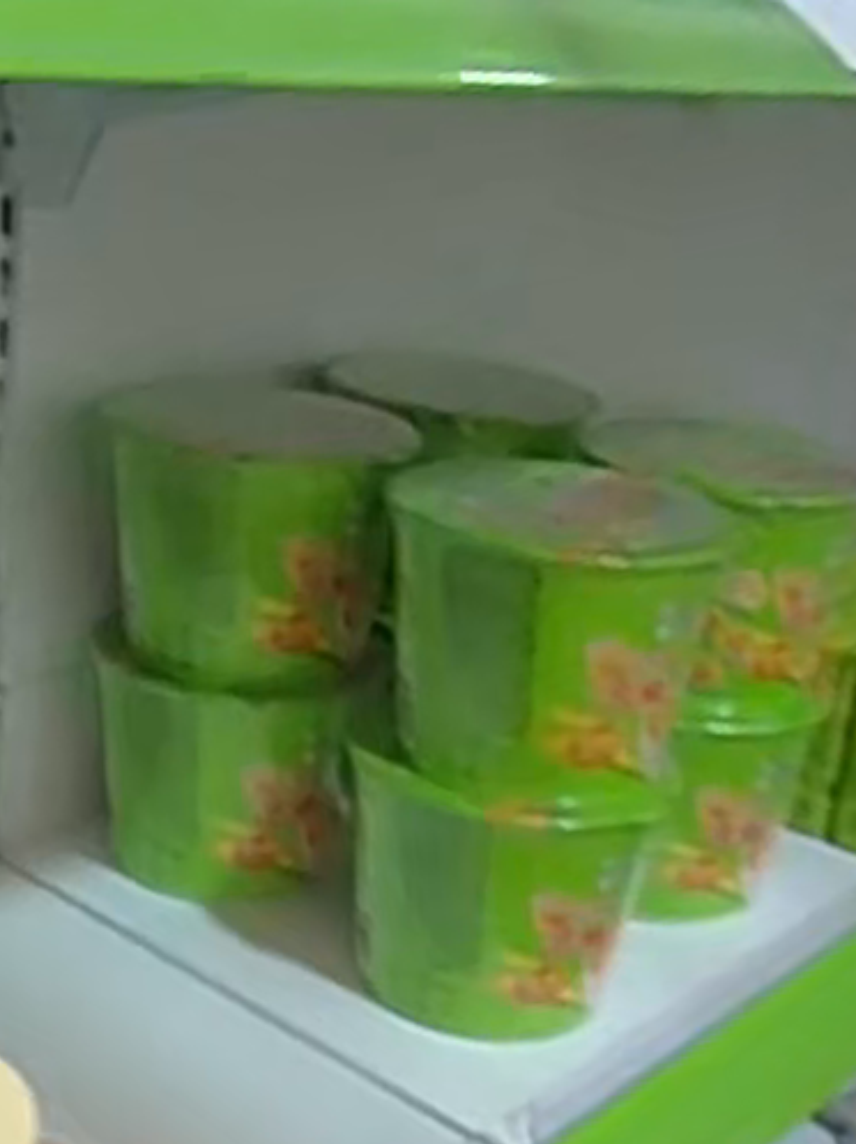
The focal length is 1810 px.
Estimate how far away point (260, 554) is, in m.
0.722
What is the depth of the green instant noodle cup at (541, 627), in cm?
71.6
